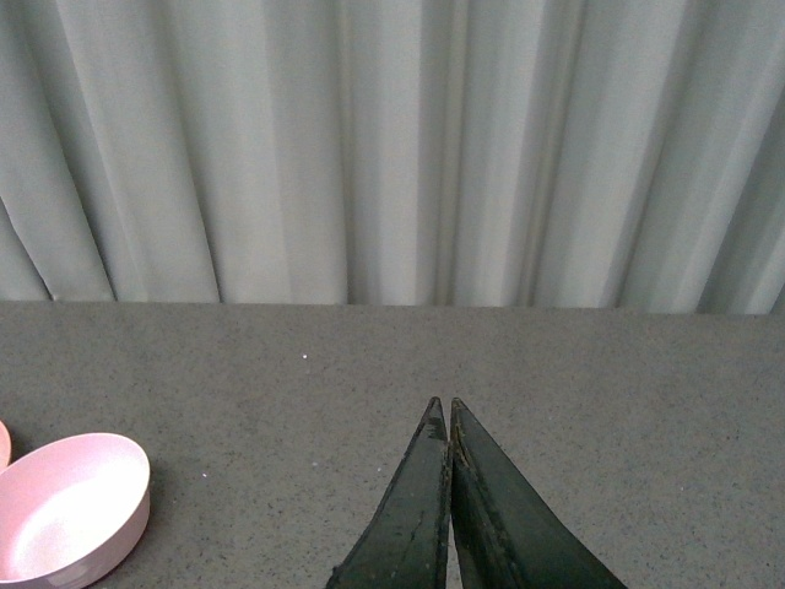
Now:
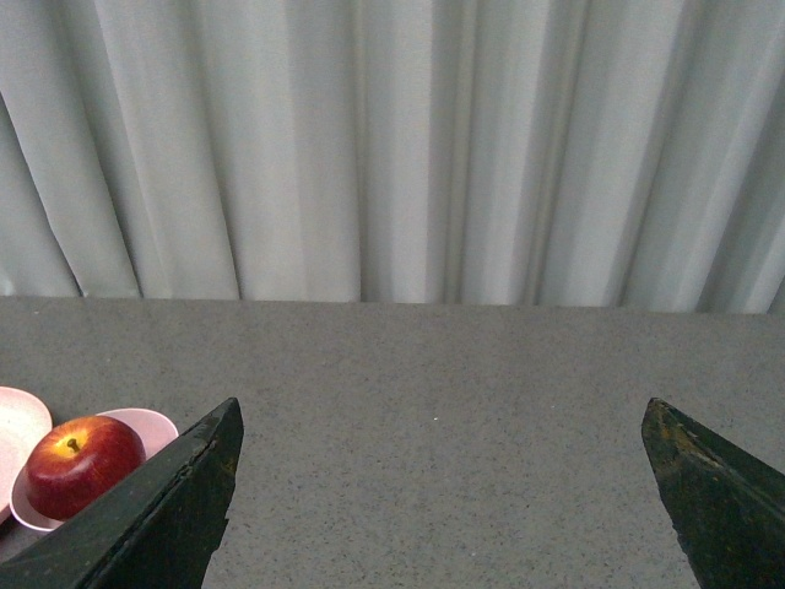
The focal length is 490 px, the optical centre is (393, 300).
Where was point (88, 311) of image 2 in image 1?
[58, 316]
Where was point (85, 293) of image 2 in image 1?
[54, 297]
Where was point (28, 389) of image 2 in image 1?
out of view
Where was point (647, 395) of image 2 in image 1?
[648, 404]
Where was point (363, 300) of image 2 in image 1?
[350, 301]
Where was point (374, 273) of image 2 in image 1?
[362, 273]
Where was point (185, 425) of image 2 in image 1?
[160, 444]
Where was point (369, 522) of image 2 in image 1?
hidden
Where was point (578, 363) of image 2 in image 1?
[576, 370]
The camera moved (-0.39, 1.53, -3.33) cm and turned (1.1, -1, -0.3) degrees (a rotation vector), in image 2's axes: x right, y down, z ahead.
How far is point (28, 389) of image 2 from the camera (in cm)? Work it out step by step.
In image 1: out of view, so can't triangulate
Depth ≈ 54.1 cm
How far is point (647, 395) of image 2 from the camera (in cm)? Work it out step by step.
In image 1: (648, 404)
Lens distortion: small
Corrected for the turn = (648, 404) rotated by (-1.1, 1, 0.3) degrees = (660, 416)
Parallax in y = 416 - 395 = 21 px
Pixels from centre = 416 - 300 = 116 px
Depth = (focal length × move down - pixels from centre × move ahead) / parallax = (490 × 1.53 - 116 × (-3.33)) / 21 = (749.7 - (-386.28)) / 21 = 1135.98 / 21 = 54.1 cm
